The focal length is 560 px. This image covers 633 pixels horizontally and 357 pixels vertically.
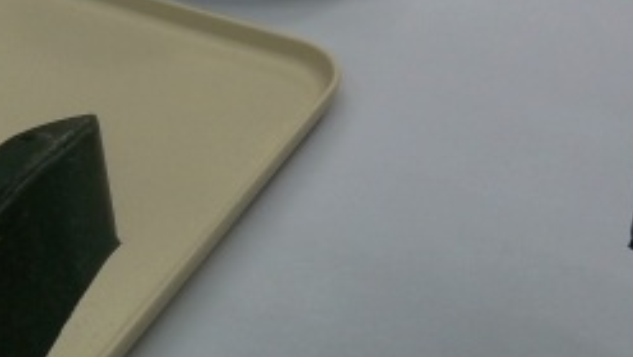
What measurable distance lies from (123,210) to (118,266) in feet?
0.082

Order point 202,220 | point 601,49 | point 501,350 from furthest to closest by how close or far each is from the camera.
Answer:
point 601,49 > point 202,220 > point 501,350

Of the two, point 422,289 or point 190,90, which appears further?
point 190,90

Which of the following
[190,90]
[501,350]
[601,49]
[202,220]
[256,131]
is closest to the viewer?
[501,350]

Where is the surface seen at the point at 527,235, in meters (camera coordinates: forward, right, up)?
(0.200, 0.077, -0.021)

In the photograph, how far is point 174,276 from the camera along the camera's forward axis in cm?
17.4

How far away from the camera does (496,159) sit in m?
0.230

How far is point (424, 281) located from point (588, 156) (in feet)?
0.331

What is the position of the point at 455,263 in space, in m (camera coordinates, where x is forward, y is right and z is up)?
(0.192, 0.048, -0.029)

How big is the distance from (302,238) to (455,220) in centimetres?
5.8

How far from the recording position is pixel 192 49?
11.14 inches

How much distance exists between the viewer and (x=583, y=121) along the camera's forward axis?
24.9 cm

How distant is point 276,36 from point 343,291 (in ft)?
0.473

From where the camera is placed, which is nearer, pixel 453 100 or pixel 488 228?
pixel 488 228

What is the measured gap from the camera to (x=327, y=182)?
0.221 metres

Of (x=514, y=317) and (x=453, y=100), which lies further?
(x=453, y=100)

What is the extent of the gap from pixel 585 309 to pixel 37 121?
226 millimetres

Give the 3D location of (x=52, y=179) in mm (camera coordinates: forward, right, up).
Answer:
(79, -36, 0)

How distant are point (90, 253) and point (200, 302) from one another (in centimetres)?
9.5

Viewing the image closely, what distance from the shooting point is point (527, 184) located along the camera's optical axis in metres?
0.219

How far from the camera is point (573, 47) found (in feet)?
0.979

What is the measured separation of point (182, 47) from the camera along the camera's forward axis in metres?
0.284

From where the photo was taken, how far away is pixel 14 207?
0.230 feet
